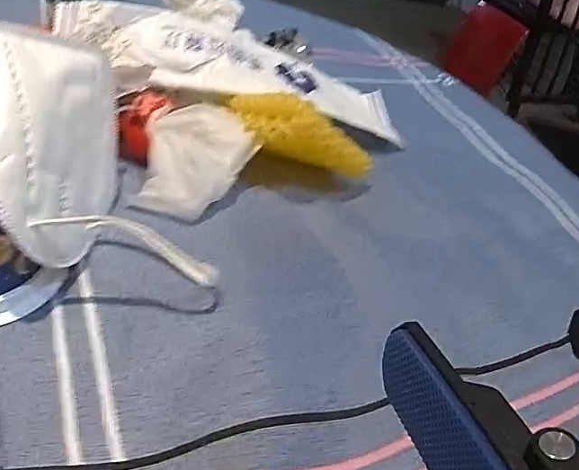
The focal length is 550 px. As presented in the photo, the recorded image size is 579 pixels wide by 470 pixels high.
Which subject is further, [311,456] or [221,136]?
[221,136]

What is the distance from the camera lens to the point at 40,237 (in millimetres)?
171

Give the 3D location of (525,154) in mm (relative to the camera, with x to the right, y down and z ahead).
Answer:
(179, -54, 385)

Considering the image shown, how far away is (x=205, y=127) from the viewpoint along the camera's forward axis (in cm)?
26.0

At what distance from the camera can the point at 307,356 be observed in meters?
0.201

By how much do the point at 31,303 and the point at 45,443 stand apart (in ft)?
0.195

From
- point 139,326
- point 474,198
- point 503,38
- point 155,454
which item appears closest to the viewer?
point 155,454

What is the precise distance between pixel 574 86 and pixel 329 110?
1.910m

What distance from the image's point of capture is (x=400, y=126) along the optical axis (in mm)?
379

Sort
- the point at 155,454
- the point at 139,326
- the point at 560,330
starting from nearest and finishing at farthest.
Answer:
the point at 155,454, the point at 139,326, the point at 560,330

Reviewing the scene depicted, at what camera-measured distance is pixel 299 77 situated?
32.6 cm

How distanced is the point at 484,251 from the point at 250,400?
0.159m

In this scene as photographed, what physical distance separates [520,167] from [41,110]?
316mm

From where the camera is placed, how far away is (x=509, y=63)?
1.659 m

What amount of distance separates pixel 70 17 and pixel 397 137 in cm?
21.7

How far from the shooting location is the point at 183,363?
185 millimetres

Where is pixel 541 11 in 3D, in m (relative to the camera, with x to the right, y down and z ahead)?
(0.779, -0.616, 1.420)

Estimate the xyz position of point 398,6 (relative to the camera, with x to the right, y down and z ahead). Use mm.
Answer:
(579, -1090, 2530)

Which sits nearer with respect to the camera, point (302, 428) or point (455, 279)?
point (302, 428)

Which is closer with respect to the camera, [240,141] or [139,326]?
[139,326]

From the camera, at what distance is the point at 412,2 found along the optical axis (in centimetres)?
266.8

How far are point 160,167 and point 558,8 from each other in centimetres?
164.2

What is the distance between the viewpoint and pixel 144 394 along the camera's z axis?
0.172m
